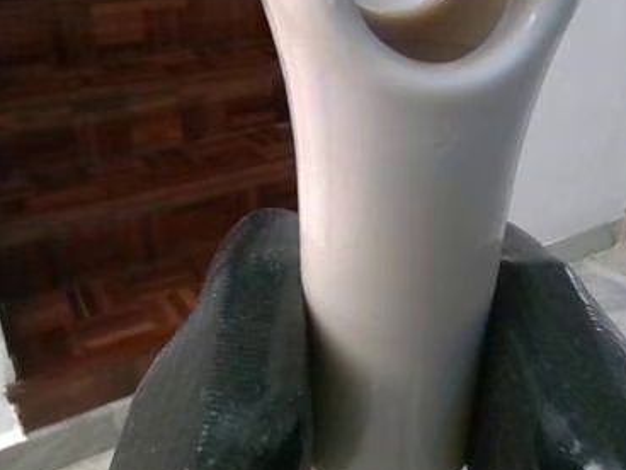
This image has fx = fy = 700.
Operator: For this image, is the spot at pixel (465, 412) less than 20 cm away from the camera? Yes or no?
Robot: Yes.
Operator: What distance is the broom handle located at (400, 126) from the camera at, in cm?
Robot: It's roughly 5.9 cm from the lens.
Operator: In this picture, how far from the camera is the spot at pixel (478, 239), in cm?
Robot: The depth is 6.6 cm.
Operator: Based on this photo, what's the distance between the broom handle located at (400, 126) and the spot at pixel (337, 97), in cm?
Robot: About 0.6 cm, straight-line.
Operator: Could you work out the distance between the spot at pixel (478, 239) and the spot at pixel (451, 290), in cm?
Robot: Looks like 0.6 cm.
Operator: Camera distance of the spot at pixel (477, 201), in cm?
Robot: Roughly 6.4 cm.
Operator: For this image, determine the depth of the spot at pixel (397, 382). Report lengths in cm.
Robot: Somewhere near 7.2 cm.
